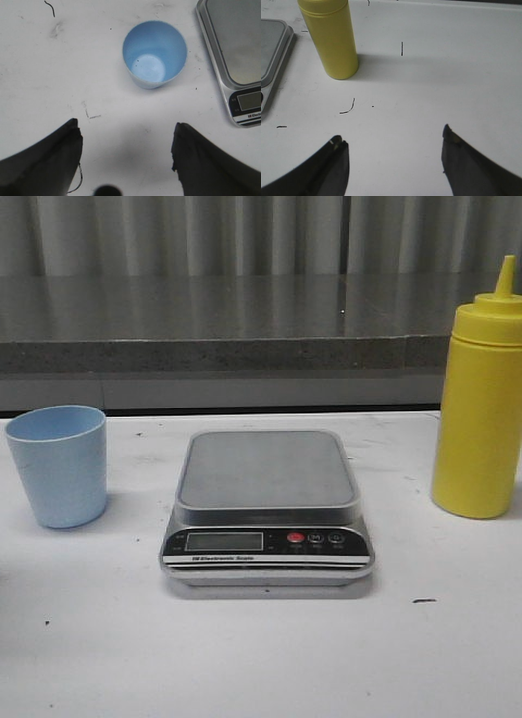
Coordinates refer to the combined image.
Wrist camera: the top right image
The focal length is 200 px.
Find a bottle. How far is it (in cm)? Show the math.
Location: (330, 37)
Edges: (312, 41), (353, 34)
Span in pixels = sqrt((353 - 312)**2 + (41 - 34)**2) = 42 px
Actual span ~ 5.9 cm
Distance = focal length * actual span / span in pixels = 200 * 5.9 / 42 = 28.1 cm
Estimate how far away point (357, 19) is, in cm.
45.7
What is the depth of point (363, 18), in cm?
45.9
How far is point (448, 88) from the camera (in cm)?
37.3
